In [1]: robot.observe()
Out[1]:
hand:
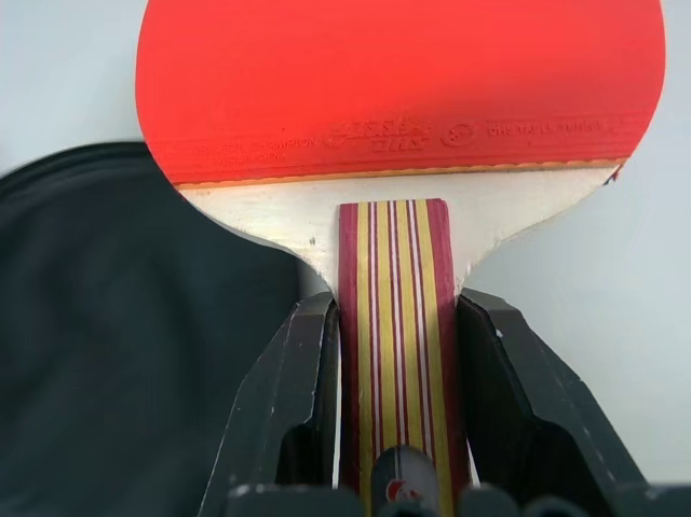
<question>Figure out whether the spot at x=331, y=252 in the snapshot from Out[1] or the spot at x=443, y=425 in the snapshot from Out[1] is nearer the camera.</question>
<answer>The spot at x=443, y=425 in the snapshot from Out[1]</answer>
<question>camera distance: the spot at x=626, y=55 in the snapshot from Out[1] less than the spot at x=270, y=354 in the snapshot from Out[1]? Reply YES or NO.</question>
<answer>NO</answer>
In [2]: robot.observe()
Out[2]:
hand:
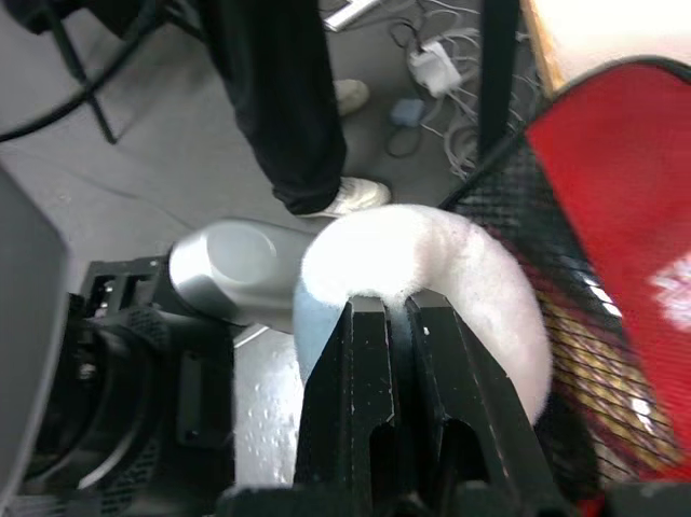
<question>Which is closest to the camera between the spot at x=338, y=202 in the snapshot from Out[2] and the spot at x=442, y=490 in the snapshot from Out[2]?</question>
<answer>The spot at x=442, y=490 in the snapshot from Out[2]</answer>
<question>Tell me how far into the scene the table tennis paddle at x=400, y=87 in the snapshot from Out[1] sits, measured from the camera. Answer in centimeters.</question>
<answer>10.4 cm</answer>
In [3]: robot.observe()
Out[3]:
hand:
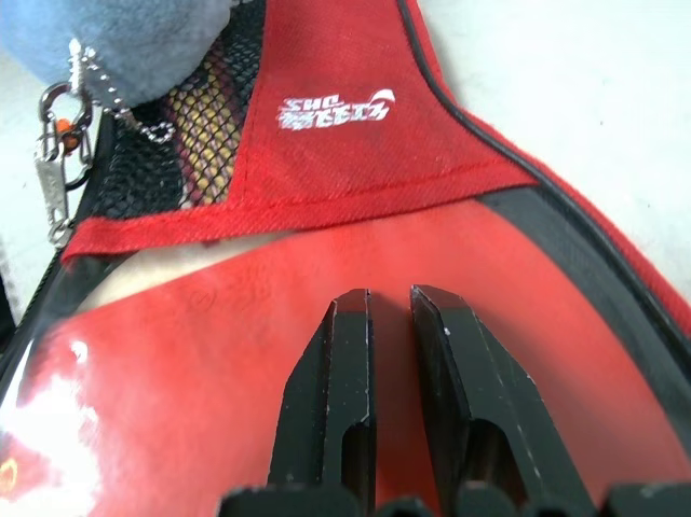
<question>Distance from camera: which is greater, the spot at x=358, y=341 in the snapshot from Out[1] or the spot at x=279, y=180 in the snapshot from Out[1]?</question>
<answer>The spot at x=279, y=180 in the snapshot from Out[1]</answer>
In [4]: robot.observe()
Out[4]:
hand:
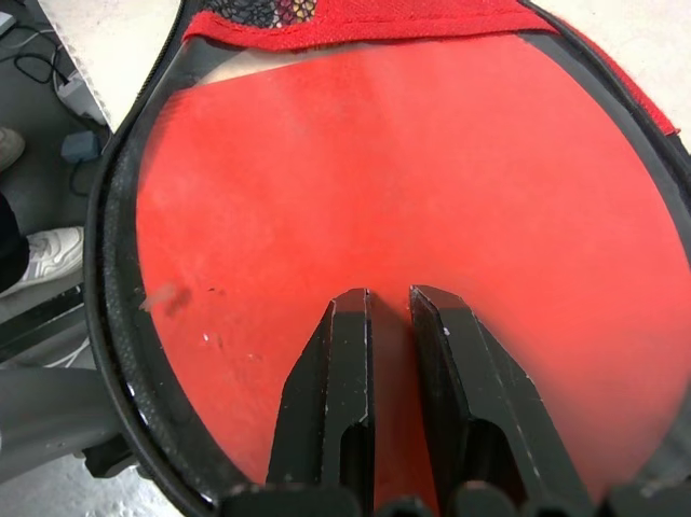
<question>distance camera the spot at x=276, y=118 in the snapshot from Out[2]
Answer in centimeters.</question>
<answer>69.8 cm</answer>
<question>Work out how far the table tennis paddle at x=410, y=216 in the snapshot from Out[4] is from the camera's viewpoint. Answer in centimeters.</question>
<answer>11.5 cm</answer>
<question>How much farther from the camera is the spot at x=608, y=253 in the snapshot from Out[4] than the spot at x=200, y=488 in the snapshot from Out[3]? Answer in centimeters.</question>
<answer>2.5 cm</answer>
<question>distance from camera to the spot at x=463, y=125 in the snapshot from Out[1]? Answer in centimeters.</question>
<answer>10.3 cm</answer>
